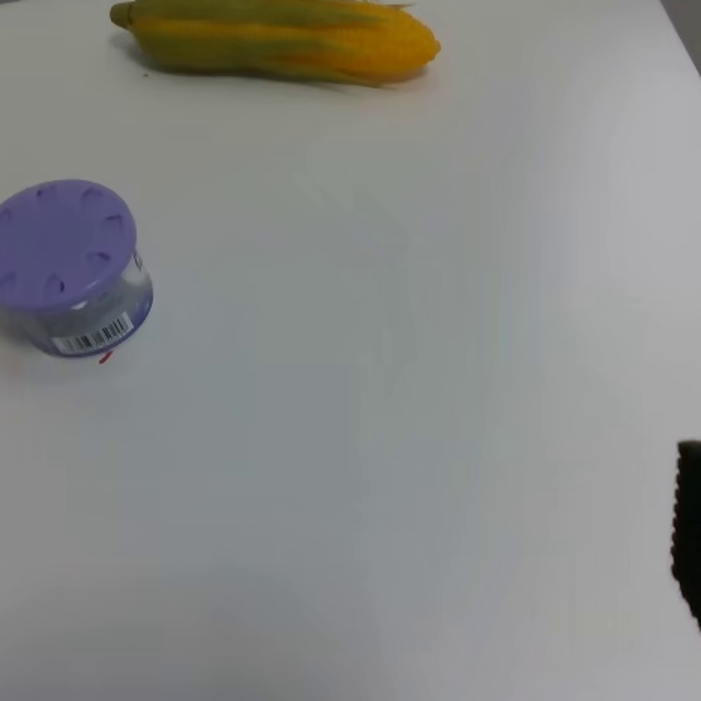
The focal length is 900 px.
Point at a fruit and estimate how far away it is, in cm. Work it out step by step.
Location: (201, 26)
Opposite edges: (126, 29), (432, 35)
Size in the image = √((432 - 126)² + (35 - 29)²) = 306 px
Real size ≈ 18.8 cm
Depth = focal length × real size / size in the image = 900 × 18.8 / 306 = 55.3 cm
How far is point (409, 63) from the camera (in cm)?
52.7
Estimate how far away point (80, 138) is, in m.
0.545
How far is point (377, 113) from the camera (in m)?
0.534
